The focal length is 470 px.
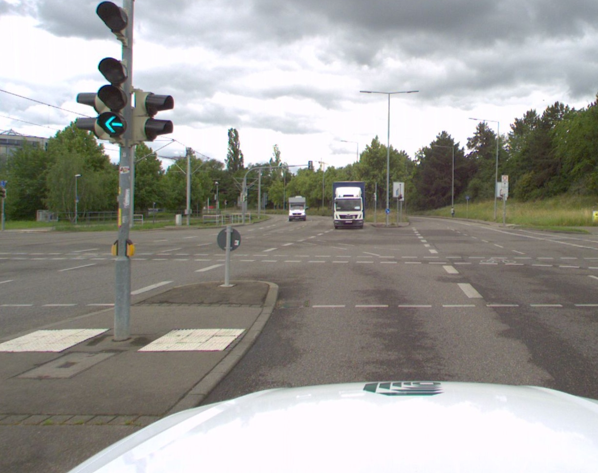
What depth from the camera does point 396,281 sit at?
31.6ft

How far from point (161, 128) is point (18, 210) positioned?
6283 cm

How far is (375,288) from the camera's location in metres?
8.82

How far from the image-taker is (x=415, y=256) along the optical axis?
1469 centimetres

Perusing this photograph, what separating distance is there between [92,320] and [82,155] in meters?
62.9

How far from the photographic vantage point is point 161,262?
1479 cm

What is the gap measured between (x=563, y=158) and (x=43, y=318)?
60015 millimetres

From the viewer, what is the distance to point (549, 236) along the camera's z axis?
2398 cm

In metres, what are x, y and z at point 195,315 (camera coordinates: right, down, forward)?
(-1.32, 1.05, 7.05)

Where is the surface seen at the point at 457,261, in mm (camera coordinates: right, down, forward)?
(4534, 711, 12869)

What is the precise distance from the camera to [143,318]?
22.9 ft

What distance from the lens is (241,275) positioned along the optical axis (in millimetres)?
11174

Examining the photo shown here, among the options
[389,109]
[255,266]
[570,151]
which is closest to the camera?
[255,266]

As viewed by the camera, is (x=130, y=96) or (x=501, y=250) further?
(x=501, y=250)

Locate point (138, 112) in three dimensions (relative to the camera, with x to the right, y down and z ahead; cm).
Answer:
(-174, -142, 582)

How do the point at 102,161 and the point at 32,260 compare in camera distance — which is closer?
the point at 32,260

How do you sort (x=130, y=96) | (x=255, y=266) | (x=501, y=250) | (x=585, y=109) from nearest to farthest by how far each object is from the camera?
(x=130, y=96) → (x=255, y=266) → (x=501, y=250) → (x=585, y=109)

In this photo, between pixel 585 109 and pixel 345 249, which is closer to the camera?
pixel 345 249

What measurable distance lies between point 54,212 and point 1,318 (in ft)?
165

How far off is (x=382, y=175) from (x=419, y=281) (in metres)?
50.1

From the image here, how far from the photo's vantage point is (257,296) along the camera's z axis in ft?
26.5

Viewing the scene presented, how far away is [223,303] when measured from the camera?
800cm

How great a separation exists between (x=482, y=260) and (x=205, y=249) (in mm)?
11041
